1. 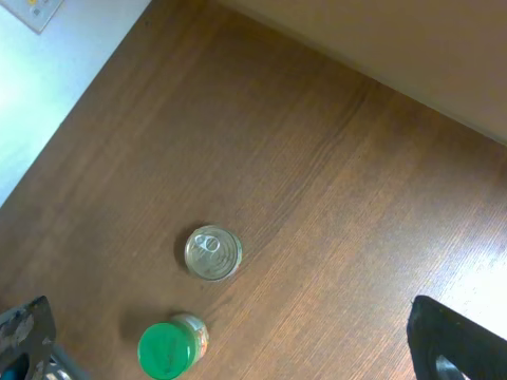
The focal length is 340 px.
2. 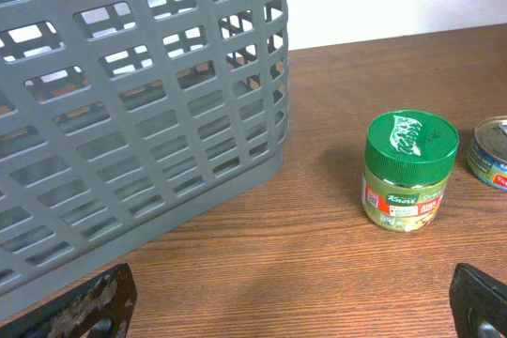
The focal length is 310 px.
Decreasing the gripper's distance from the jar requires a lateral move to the right.
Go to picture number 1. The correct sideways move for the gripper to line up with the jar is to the left.
